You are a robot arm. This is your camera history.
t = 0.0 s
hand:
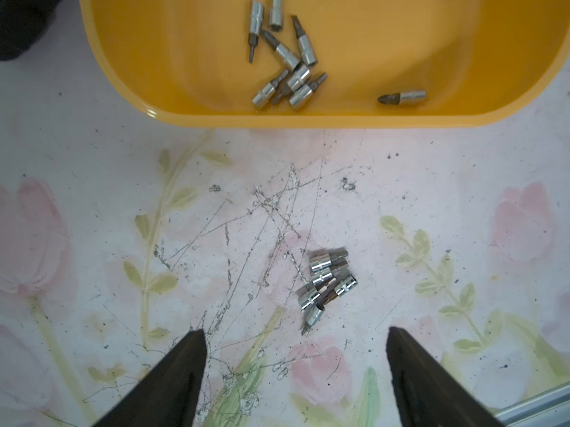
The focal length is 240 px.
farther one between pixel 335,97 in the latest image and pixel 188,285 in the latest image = pixel 188,285 in the latest image
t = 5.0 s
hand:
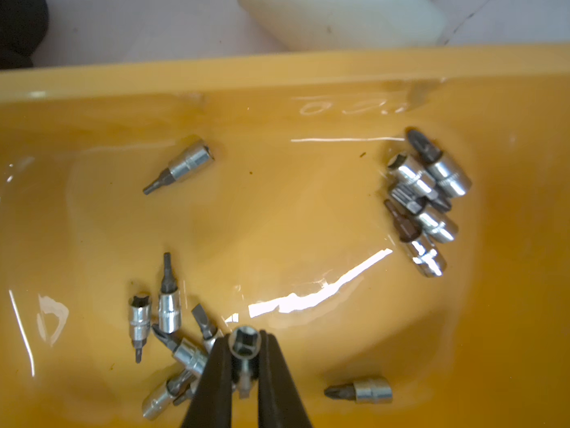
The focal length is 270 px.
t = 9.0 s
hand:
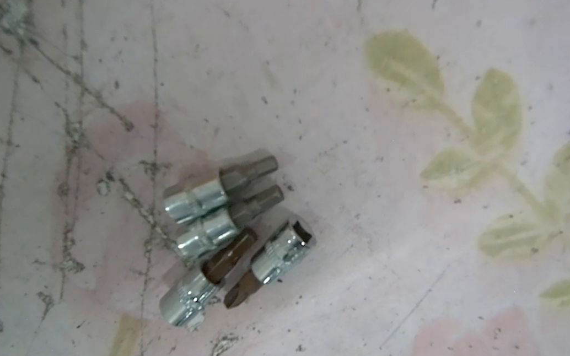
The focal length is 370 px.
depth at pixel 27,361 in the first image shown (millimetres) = 252
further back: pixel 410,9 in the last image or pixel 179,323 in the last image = pixel 179,323 in the last image
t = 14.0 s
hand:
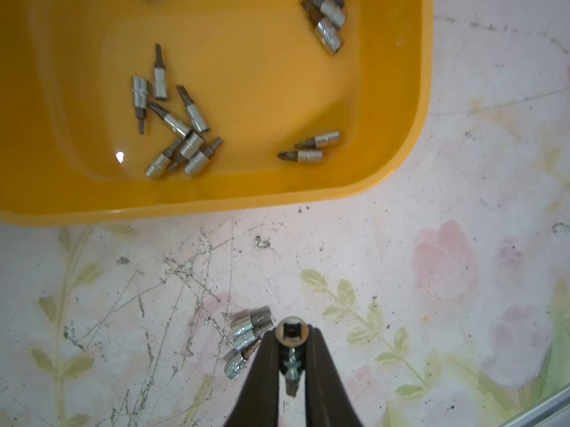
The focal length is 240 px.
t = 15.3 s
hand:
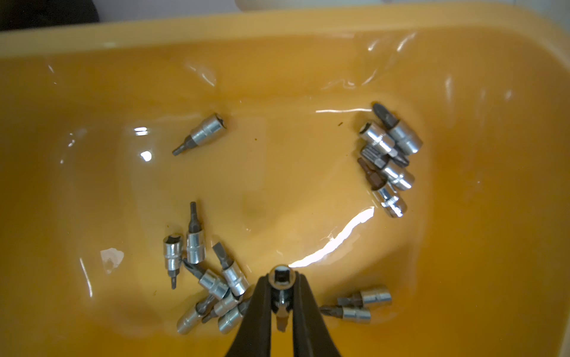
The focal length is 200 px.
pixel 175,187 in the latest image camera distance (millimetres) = 121
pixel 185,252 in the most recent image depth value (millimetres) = 127
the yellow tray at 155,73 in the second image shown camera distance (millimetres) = 49
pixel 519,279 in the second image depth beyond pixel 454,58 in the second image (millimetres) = 68
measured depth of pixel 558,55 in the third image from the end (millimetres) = 95
